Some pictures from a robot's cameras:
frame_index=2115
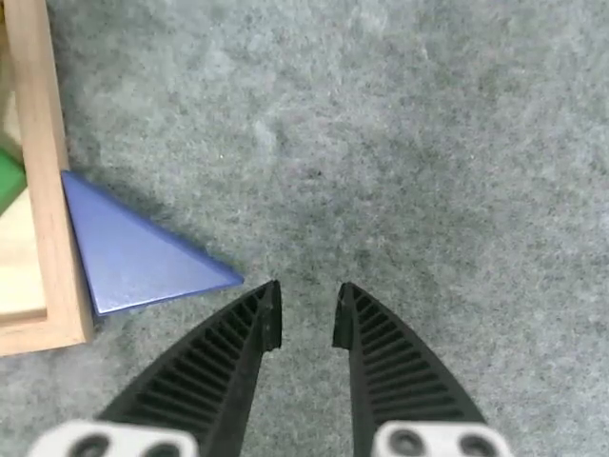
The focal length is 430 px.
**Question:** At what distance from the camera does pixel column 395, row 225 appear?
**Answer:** 6.1 inches

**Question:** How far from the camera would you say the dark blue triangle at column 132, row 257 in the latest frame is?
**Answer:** 5.5 inches

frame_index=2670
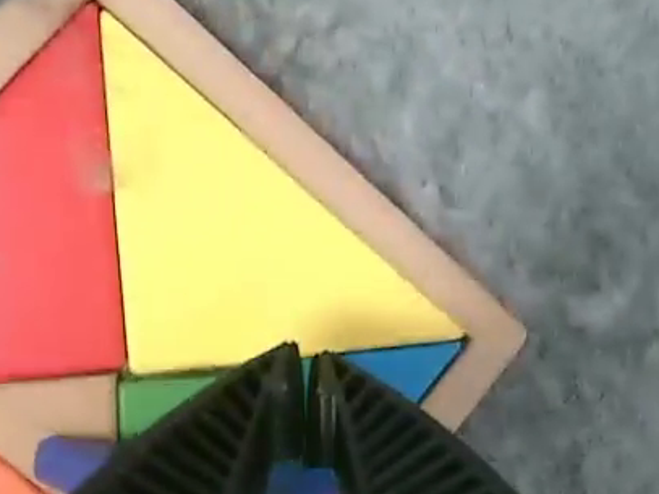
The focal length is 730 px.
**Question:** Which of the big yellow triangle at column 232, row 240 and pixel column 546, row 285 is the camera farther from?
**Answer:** pixel column 546, row 285

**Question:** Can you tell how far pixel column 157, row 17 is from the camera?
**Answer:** 5.6 inches

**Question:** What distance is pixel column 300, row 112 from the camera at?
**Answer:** 6.2 inches

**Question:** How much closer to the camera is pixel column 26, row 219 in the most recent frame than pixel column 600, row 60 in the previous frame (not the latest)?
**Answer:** 0.9 inches

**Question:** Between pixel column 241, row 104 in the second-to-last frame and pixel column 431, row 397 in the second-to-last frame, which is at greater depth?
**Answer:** pixel column 241, row 104 in the second-to-last frame

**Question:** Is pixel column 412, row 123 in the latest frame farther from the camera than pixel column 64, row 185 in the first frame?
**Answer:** yes

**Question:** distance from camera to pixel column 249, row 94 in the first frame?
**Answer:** 6.0 inches

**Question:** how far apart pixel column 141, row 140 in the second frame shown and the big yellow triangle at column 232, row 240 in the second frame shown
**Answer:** 1.0 inches

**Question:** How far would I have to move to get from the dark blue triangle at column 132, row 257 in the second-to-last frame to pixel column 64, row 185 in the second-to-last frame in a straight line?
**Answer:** 1.2 inches

